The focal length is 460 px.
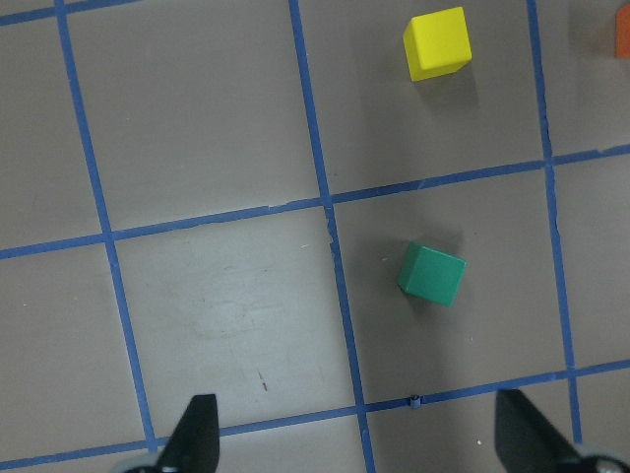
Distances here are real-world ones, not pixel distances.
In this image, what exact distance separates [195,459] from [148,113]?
1.409 feet

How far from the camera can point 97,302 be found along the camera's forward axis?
497mm

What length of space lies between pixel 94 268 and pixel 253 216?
181 mm

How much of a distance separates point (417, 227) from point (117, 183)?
32.4 centimetres

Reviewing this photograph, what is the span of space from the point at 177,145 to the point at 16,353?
0.957ft

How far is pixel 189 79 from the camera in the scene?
47.5cm

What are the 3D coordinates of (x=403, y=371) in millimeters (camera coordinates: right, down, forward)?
(95, 149, 509)

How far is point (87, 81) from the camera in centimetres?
47.4

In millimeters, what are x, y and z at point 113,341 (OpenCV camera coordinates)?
(-224, 113, 502)

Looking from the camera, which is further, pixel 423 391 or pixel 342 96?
pixel 423 391

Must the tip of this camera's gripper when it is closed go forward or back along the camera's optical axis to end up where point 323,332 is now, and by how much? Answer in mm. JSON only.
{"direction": "forward", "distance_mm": 343}

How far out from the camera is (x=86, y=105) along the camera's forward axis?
0.476 m

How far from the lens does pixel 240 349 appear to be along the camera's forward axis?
19.85 inches

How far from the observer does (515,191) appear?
491mm

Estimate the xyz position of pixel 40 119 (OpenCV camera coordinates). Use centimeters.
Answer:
(-29.0, -12.4, 47.7)

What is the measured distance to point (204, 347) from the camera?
1.652ft

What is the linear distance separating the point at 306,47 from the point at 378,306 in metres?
0.285

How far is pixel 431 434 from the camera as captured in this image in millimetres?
517

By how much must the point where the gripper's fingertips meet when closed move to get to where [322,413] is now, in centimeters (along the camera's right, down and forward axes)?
(-0.7, 13.9, 35.3)

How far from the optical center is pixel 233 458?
0.517 m

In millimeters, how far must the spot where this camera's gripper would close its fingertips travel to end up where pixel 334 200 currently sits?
343

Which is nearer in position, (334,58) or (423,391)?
(334,58)

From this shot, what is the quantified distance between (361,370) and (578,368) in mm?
244

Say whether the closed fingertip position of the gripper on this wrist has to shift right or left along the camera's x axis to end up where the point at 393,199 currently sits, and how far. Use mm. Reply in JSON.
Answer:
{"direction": "right", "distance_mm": 69}
